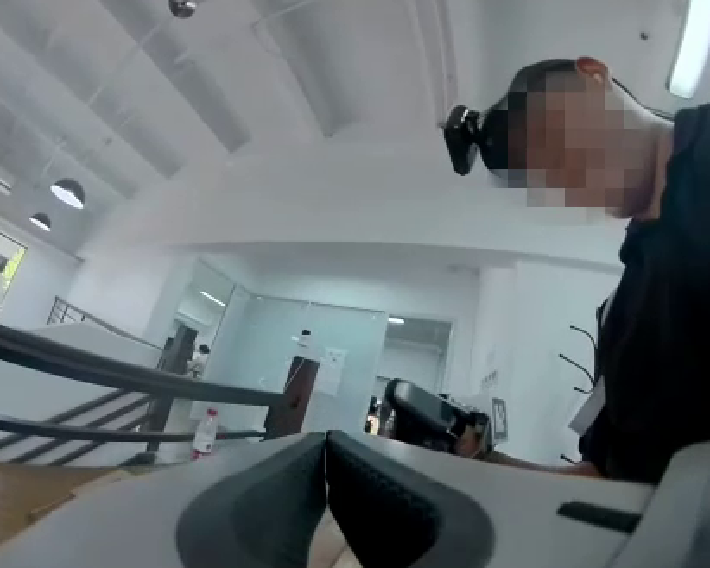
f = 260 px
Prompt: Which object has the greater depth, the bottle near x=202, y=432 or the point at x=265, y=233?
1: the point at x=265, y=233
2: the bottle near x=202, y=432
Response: 1

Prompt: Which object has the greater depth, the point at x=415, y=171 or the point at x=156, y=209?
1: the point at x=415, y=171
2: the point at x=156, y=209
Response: 2

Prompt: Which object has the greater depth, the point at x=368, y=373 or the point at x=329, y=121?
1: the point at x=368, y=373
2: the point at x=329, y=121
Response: 1

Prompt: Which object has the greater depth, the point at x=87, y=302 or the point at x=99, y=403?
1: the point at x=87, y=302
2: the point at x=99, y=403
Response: 1

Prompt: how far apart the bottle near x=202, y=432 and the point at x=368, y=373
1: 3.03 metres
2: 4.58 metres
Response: 1

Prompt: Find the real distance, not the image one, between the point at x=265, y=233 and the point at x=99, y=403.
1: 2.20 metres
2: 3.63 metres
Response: 1

